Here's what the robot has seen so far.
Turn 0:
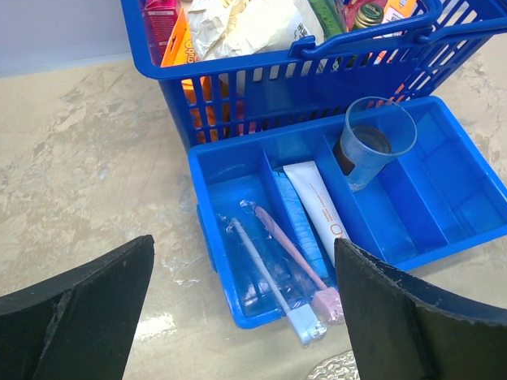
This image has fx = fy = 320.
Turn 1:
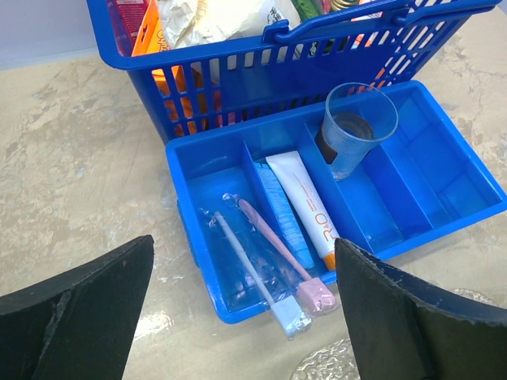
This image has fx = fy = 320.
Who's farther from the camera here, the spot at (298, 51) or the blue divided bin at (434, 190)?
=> In this photo, of the spot at (298, 51) and the blue divided bin at (434, 190), the more distant one is the blue divided bin at (434, 190).
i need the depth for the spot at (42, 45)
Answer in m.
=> The spot at (42, 45) lies at roughly 0.480m from the camera.
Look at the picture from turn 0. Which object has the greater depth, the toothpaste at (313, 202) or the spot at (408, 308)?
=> Looking at the toothpaste at (313, 202) and the spot at (408, 308), the one further back is the toothpaste at (313, 202).
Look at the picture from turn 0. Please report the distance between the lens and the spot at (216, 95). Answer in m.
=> The estimated depth of the spot at (216, 95) from the camera is 0.307m.
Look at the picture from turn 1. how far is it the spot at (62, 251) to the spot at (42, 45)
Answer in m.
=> Measured in 3D, the distance from the spot at (62, 251) to the spot at (42, 45) is 0.325m.
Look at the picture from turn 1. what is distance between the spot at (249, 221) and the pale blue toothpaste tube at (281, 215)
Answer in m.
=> The distance of the spot at (249, 221) from the pale blue toothpaste tube at (281, 215) is about 0.039m.
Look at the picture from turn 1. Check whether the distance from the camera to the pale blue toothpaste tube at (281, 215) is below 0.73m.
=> yes
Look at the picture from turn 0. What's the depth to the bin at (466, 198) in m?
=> The distance between the camera and the bin at (466, 198) comes out to 0.408m.
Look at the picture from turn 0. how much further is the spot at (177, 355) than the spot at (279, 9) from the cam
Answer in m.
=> The distance from the camera to the spot at (177, 355) minus the distance to the spot at (279, 9) comes out to 0.074m.
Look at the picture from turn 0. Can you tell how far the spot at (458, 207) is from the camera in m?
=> The estimated depth of the spot at (458, 207) from the camera is 0.424m.
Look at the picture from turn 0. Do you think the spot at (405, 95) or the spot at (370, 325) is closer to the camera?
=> Between the spot at (405, 95) and the spot at (370, 325), the one that comes first in depth is the spot at (370, 325).
